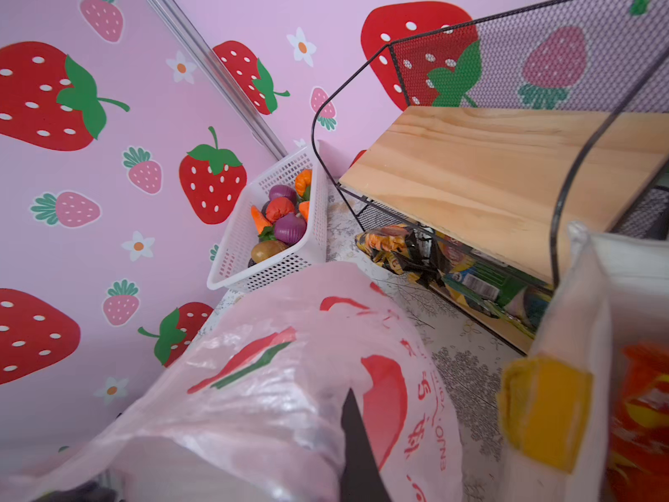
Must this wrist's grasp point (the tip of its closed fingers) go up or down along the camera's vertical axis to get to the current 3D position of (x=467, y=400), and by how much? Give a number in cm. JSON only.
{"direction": "down", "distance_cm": 10.6}

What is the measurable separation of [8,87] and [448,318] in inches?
31.39

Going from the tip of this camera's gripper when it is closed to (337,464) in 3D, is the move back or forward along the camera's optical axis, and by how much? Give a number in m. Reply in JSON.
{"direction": "back", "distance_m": 0.029}

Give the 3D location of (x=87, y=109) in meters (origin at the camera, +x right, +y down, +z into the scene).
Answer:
(-0.482, -0.260, 0.550)

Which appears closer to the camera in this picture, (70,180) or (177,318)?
(70,180)

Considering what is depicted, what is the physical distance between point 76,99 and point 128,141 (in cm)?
9.7

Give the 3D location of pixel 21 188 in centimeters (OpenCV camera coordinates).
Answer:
(-56.2, -10.7, 51.1)

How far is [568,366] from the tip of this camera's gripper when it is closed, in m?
0.102

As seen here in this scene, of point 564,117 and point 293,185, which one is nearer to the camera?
point 564,117

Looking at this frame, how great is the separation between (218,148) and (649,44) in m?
0.764

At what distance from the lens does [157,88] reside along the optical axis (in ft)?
2.031

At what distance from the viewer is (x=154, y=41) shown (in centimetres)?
60.4

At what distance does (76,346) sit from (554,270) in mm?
812

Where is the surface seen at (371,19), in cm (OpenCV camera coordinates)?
(5.5, -32.0, 40.6)

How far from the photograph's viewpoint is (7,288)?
20.41 inches

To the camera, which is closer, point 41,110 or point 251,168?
point 41,110

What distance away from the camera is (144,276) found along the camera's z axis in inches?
25.90

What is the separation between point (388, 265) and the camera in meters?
0.402

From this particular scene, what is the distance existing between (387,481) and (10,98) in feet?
2.506

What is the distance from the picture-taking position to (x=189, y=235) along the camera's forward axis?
70.8 centimetres

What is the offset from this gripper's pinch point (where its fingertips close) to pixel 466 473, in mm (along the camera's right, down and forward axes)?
(130, 157, 185)

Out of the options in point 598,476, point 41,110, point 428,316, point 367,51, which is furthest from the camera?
point 41,110

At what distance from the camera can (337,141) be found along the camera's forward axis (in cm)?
66.5

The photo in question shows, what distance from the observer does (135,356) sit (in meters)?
0.672

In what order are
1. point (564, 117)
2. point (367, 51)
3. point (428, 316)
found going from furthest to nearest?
point (367, 51), point (428, 316), point (564, 117)

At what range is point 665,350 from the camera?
0.124 meters

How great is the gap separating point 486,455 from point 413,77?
1.557 ft
